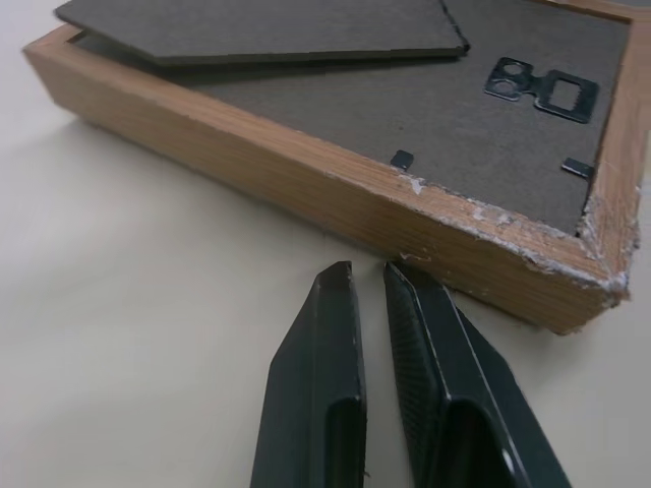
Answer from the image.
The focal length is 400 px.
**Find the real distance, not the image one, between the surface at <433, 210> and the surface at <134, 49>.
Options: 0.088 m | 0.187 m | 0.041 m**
0.088 m

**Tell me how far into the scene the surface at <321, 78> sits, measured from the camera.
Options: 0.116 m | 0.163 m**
0.116 m

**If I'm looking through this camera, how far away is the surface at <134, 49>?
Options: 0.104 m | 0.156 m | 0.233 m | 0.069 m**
0.104 m

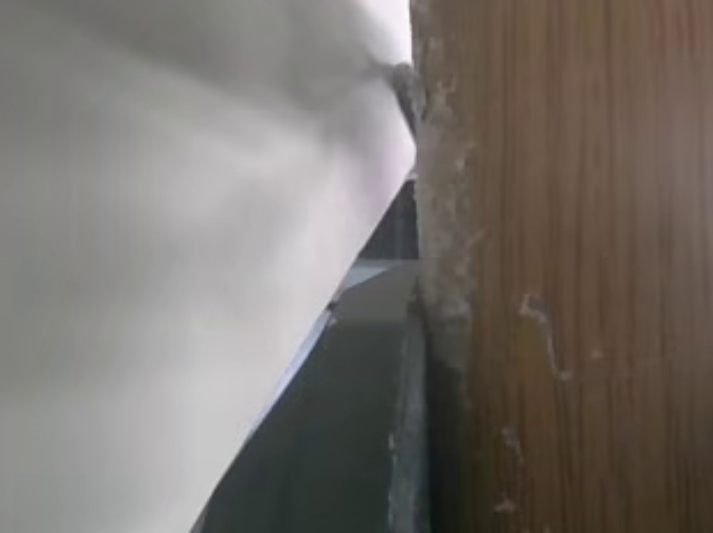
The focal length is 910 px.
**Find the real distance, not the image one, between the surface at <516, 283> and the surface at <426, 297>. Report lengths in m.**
0.008 m

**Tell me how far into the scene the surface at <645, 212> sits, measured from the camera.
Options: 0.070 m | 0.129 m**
0.070 m

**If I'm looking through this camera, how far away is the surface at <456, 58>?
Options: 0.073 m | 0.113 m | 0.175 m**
0.073 m

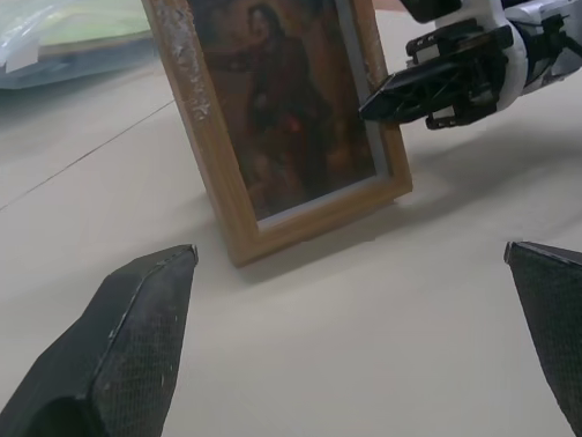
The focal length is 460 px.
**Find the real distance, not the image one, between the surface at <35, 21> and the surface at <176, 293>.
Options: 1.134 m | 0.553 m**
0.553 m

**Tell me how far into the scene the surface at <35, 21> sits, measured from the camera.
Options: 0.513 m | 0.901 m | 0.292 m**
0.513 m

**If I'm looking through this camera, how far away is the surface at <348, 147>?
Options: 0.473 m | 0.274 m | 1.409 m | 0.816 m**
0.274 m

